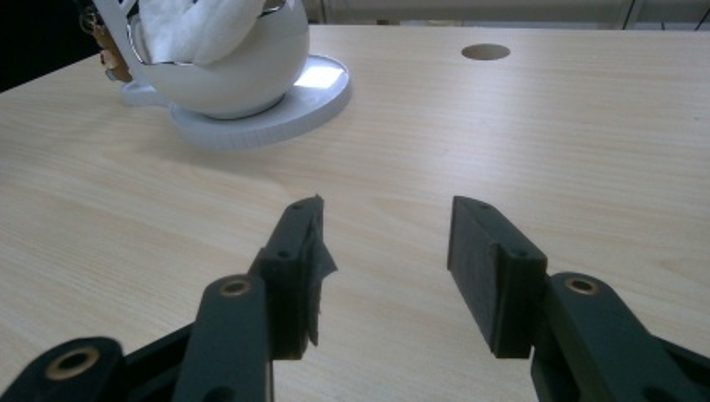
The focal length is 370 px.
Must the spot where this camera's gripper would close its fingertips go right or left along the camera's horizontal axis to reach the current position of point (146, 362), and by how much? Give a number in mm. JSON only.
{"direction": "left", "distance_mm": 44}

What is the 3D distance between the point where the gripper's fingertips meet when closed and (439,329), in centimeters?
7.0

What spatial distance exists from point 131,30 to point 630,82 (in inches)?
15.47

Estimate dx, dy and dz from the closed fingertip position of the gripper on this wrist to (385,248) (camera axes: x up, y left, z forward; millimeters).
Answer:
(-19, -8, 80)

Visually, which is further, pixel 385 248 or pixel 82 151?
pixel 82 151

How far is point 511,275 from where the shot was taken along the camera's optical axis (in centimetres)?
7.1

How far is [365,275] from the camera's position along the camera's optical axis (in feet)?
0.59

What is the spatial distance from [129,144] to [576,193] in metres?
0.34

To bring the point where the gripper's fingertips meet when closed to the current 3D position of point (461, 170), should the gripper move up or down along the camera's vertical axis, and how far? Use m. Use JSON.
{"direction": "up", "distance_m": 0.026}

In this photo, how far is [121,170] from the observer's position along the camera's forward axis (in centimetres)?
28.6

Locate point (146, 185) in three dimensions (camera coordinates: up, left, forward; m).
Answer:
(0.012, 0.152, 0.266)

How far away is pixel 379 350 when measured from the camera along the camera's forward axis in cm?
15.1

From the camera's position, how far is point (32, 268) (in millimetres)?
214

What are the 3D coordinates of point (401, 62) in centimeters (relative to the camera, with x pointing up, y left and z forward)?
(14.5, -4.9, 38.2)

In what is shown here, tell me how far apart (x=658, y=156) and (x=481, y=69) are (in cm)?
17.3

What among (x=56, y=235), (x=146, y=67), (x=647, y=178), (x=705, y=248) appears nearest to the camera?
(x=705, y=248)

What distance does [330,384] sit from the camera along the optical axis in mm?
144

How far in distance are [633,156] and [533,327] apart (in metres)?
0.21

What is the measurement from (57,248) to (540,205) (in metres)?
0.29

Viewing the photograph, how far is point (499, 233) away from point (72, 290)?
0.732ft

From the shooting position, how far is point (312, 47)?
0.45 meters

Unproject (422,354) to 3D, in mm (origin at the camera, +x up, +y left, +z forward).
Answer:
(-63, -28, 148)

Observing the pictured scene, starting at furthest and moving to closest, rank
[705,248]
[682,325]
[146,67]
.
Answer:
[146,67]
[705,248]
[682,325]

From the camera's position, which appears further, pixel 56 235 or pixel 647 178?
pixel 56 235

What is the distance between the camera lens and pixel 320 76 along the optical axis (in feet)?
1.12

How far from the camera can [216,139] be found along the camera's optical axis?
0.29 meters

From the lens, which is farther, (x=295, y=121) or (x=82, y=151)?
(x=82, y=151)
